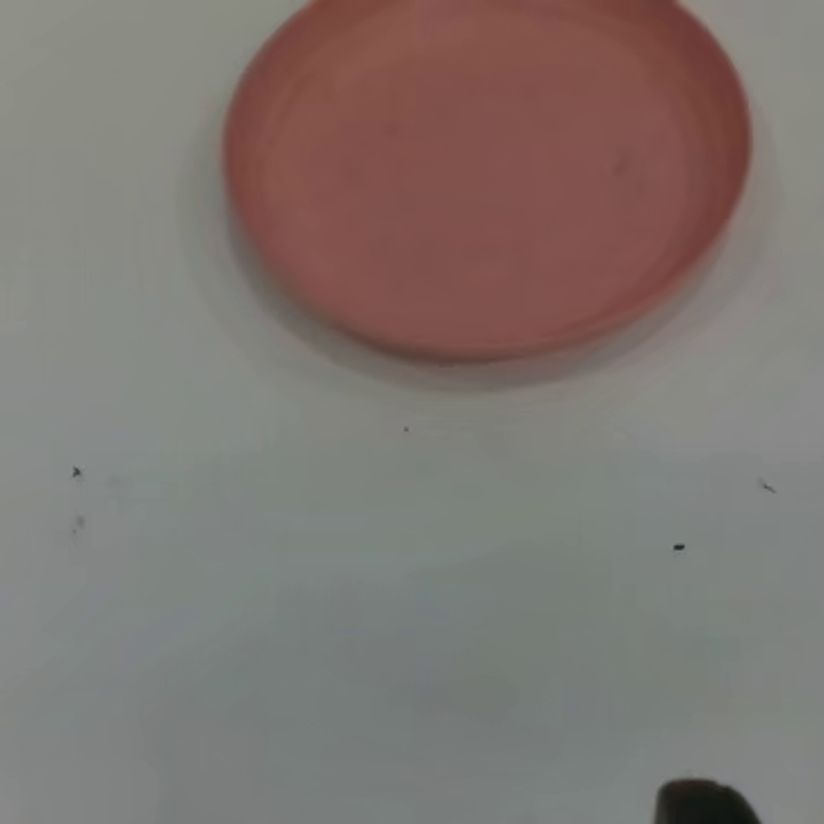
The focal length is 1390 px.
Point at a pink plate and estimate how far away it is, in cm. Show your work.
Position in the image: (469, 176)
Opposite edges: (227, 179), (742, 179)
Span in pixels = 742 - 227 = 515 px
Physical span ≈ 19.4 cm
Distance from the camera = focal length * physical span / span in pixels = 1390 * 19.4 / 515 = 52.4 cm
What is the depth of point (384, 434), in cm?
49.4
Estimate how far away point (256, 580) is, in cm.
47.2
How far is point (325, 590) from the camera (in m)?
0.469
